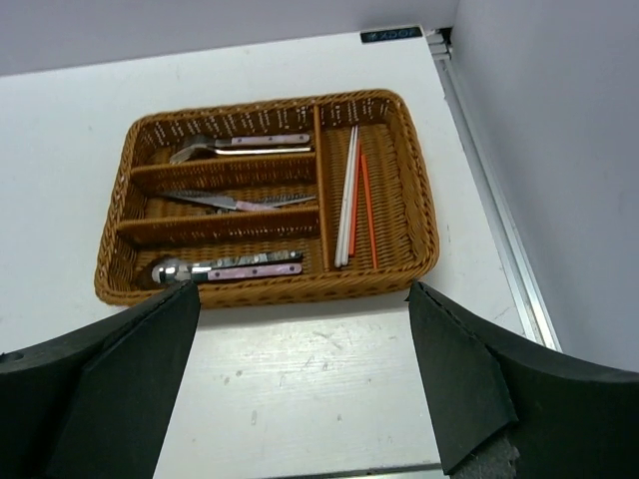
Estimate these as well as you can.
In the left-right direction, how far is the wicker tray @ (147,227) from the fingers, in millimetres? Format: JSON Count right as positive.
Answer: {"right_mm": -213}
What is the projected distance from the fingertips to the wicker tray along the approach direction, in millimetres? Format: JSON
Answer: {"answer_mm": 246}
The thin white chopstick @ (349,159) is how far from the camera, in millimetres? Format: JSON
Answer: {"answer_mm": 564}
